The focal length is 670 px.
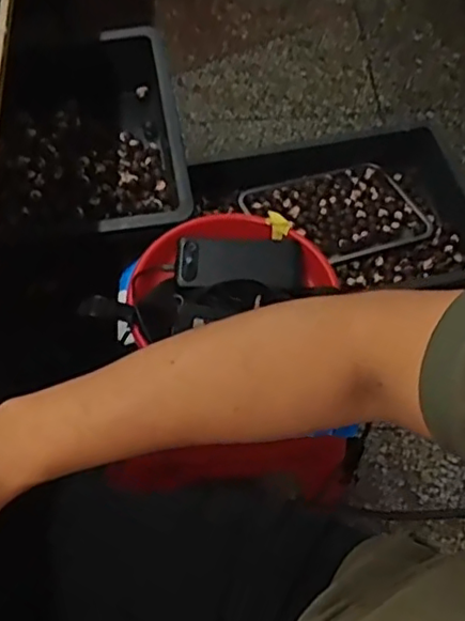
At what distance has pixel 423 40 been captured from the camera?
171.5cm

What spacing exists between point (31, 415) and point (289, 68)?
1406 mm

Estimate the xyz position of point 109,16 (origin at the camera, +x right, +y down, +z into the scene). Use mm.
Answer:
(-289, -688, 1590)

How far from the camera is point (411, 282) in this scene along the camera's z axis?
128.2cm

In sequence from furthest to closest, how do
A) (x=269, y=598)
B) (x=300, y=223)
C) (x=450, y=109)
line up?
(x=450, y=109), (x=300, y=223), (x=269, y=598)

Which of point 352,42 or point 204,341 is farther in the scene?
point 352,42

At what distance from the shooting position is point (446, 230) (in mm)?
1389

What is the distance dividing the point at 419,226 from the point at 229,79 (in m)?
0.602

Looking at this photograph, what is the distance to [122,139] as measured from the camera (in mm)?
1112

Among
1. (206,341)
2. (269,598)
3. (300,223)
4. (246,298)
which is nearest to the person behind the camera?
(206,341)

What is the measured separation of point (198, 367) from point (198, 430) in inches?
1.61

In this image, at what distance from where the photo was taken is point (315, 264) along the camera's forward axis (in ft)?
2.749

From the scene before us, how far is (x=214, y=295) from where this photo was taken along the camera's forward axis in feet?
2.523

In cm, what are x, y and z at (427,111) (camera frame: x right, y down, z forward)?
(43.6, -44.6, 154.3)

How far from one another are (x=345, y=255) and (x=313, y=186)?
18.6 centimetres

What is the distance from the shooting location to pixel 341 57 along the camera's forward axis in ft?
5.449

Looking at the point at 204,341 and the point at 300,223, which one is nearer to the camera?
the point at 204,341

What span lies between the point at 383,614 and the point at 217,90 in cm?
138.4

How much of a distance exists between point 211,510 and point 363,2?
157.8cm

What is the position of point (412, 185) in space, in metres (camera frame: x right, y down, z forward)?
(0.382, -0.266, 1.460)

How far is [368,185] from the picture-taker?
140.0 centimetres

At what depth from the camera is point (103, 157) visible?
107.6cm
